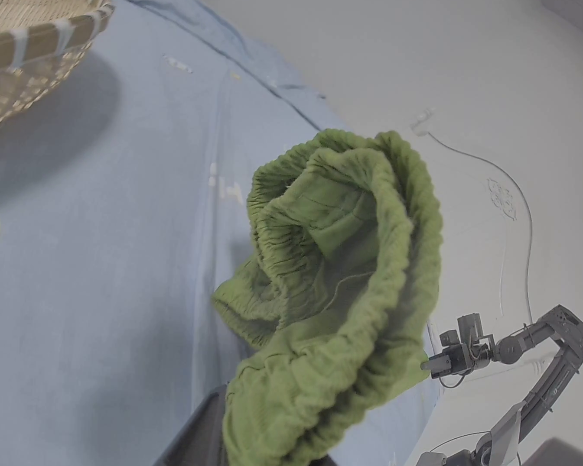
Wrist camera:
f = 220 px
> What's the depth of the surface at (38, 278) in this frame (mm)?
62 mm
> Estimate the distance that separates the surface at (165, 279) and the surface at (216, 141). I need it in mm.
179 mm
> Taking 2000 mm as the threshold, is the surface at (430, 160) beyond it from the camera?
no
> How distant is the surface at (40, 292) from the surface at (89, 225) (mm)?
47 mm
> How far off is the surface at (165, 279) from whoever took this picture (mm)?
121 mm
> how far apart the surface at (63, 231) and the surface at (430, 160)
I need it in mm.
1474 mm
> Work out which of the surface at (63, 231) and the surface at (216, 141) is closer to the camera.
the surface at (63, 231)
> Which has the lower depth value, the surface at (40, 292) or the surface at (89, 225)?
the surface at (40, 292)
